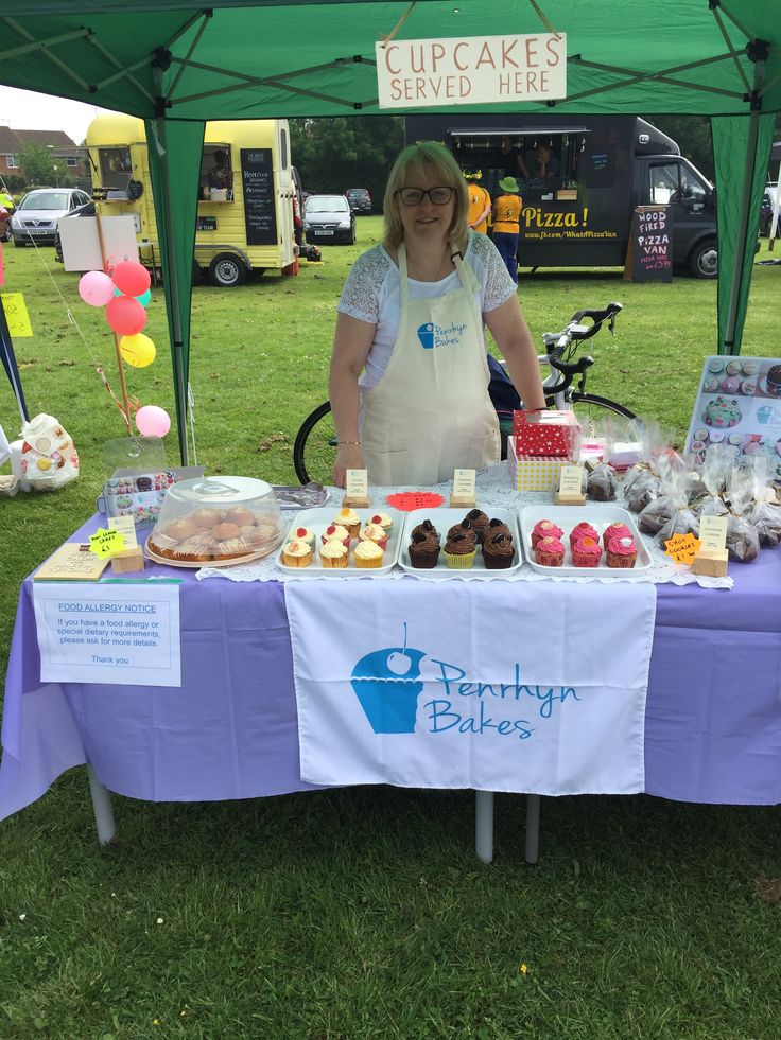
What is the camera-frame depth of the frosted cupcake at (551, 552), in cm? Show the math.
Edges: (533, 550), (565, 550)
Real size across the view ≈ 7.4 cm
Size in pixels = 565 - 533 = 32 px
Focal length ≈ 790 px
Distance from the camera = focal length · real size / size in pixels = 790 · 7.4 / 32 = 182.7 cm
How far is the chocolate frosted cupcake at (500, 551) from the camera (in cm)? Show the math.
Edges: (498, 532), (498, 570)
Real size across the view ≈ 8.9 cm
Size in pixels = 570 - 532 = 38 px
Distance from the camera = focal length · real size / size in pixels = 790 · 8.9 / 38 = 185.0 cm
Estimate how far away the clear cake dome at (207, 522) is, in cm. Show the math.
Edges: (147, 538), (286, 530)
Real size across the view ≈ 35.3 cm
Size in pixels = √((286 - 147)² + (538 - 530)²) = 139 px
Distance from the camera = focal length · real size / size in pixels = 790 · 35.3 / 139 = 200.6 cm
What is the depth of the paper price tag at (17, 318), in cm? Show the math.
Edges: (11, 292), (22, 338)
Real size across the view ≈ 25.2 cm
Size in pixels = √((22 - 11)² + (338 - 292)²) = 47 px
Distance from the camera = focal length · real size / size in pixels = 790 · 25.2 / 47 = 423.6 cm
